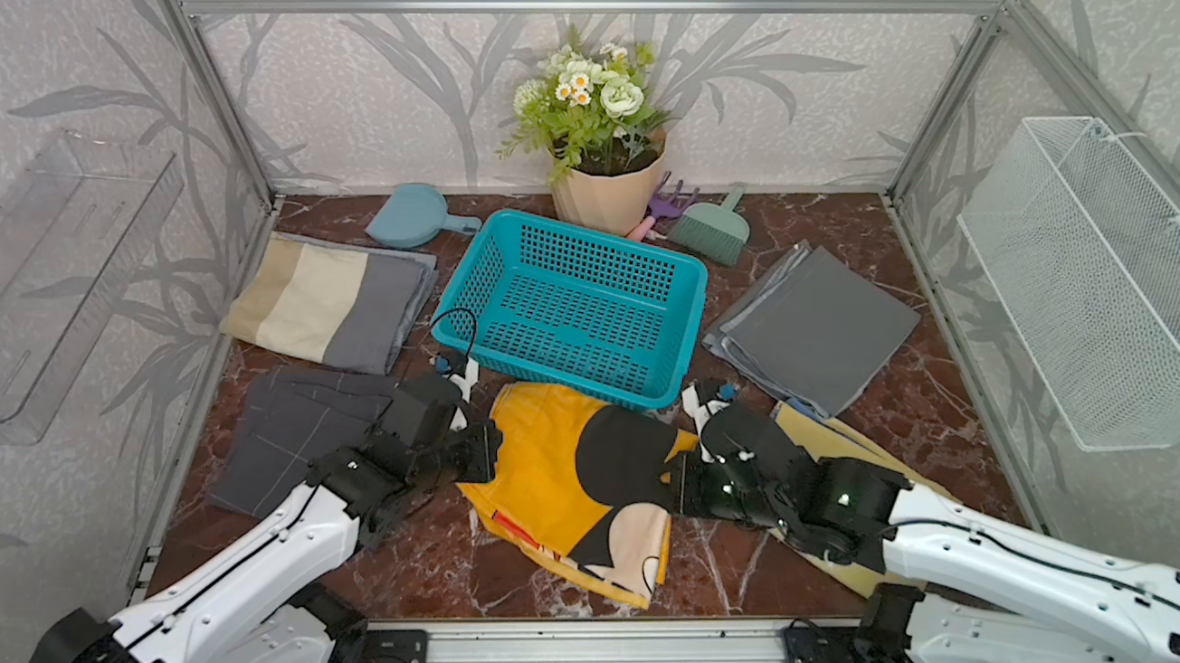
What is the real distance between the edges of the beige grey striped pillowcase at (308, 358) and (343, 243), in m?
0.205
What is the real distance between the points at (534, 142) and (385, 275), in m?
0.330
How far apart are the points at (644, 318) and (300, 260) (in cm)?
56.9
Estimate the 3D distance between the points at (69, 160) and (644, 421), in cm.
77.3
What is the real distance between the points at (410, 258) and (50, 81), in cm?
53.2
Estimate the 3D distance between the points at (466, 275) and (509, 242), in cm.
11.3
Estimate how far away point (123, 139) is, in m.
0.890
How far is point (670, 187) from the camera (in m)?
1.253
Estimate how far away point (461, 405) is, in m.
0.671
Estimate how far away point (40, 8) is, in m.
0.742
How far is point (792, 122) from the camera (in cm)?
117.2
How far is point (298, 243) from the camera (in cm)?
111.1
